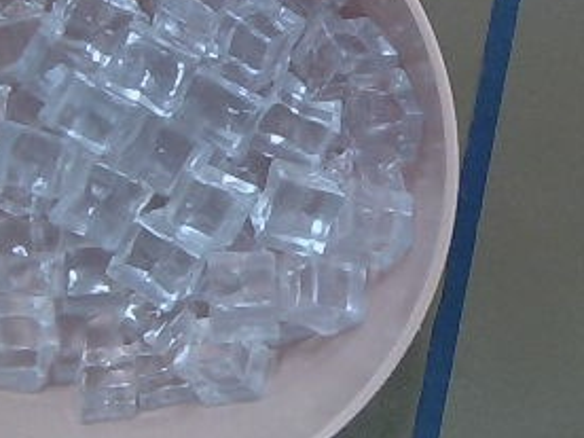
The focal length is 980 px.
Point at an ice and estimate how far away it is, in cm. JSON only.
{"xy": [22, 345], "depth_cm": 32.4}
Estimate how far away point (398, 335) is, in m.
0.279
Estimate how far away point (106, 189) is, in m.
0.314
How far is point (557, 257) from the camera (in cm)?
37.0
